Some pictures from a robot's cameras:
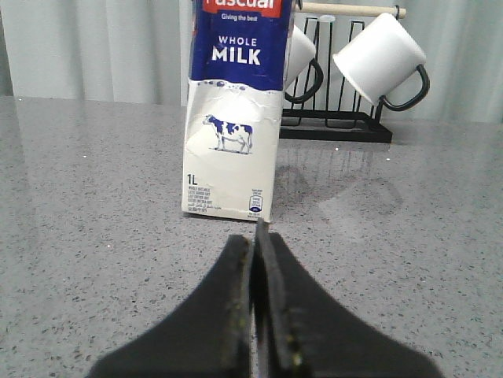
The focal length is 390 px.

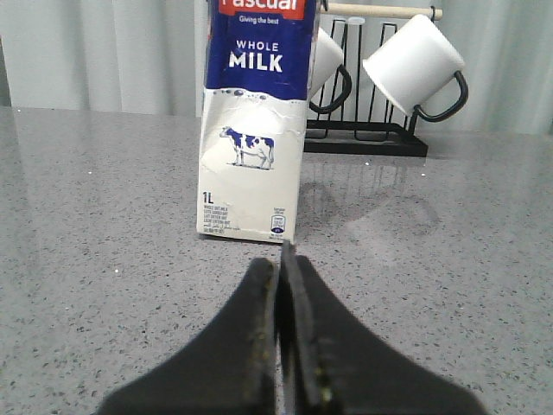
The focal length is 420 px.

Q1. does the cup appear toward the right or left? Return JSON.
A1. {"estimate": "right"}

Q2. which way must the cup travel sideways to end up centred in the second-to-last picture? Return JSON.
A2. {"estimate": "left"}

